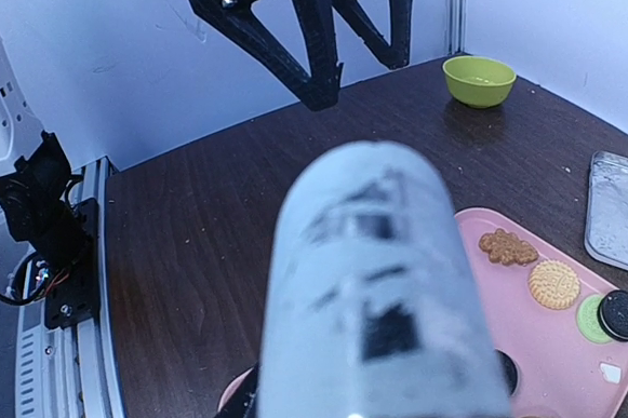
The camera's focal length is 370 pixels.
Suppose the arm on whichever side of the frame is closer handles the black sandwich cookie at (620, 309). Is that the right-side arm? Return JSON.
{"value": "yes"}

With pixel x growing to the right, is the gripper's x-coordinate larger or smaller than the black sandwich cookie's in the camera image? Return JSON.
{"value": "smaller"}

